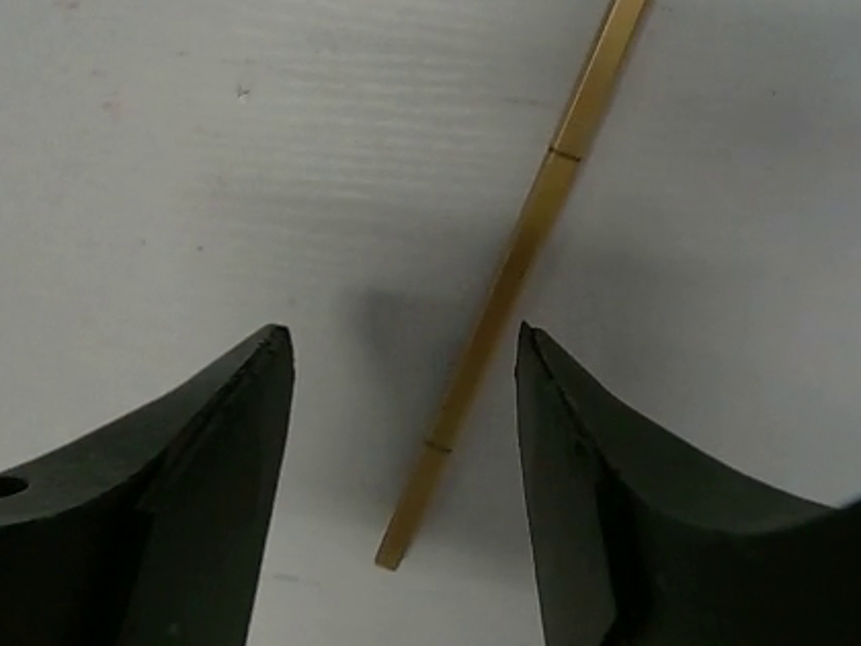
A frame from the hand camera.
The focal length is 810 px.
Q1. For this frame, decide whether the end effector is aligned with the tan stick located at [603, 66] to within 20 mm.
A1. nope

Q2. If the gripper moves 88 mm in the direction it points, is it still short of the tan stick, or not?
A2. nope

